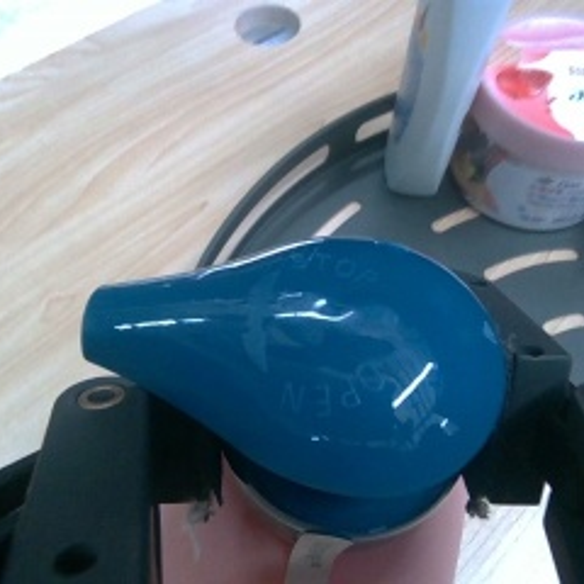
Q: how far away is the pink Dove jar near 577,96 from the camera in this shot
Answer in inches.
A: 10.0 in
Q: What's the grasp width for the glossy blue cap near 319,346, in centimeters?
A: 4.4 cm
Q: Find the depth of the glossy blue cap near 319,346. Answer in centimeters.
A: 7.1 cm
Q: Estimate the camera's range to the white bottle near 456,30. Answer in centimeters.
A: 20.8 cm
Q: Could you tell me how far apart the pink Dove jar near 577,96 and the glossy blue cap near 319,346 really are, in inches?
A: 9.8 in
